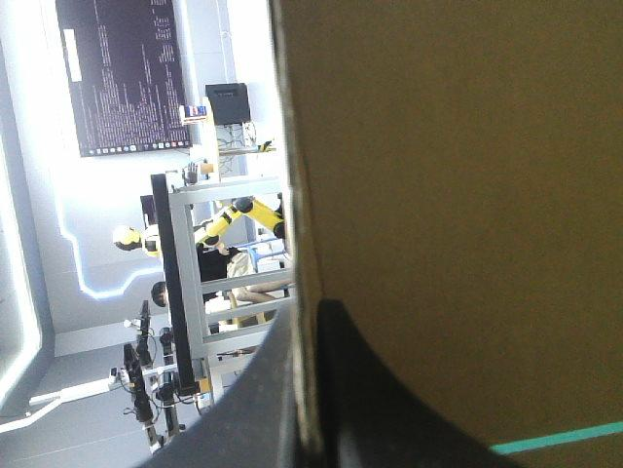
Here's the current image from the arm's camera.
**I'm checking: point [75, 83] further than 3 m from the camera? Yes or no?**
Yes.

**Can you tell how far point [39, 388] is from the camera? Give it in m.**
4.371 m from the camera.

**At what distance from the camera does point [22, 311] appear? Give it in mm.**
It's about 4333 mm away.

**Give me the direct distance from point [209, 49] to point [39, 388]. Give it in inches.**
About 138.6 in, straight-line.

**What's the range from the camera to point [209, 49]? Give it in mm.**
It's 4760 mm away.

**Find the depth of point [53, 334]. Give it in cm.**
That's 475.3 cm.

